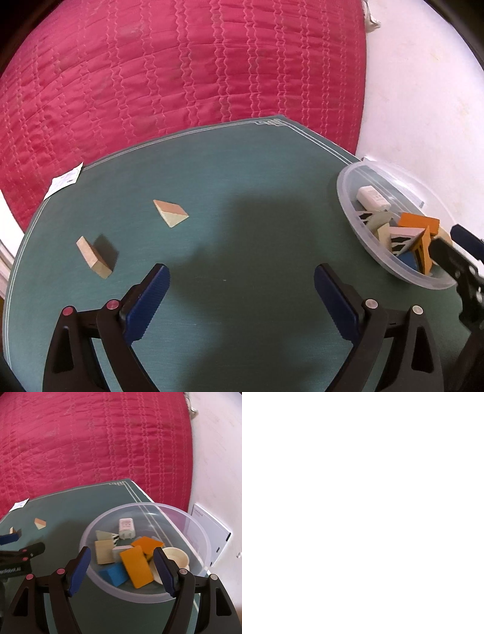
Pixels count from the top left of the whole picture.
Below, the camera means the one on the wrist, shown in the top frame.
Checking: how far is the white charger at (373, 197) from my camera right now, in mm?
Approximately 197 millimeters
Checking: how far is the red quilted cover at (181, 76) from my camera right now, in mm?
Approximately 396 millimeters
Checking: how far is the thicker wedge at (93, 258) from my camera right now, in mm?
Approximately 143 millimeters
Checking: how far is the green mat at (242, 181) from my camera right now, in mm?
Approximately 271 millimeters
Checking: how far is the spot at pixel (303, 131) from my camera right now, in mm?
Approximately 429 millimeters
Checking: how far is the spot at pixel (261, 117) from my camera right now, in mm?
Approximately 515 millimeters
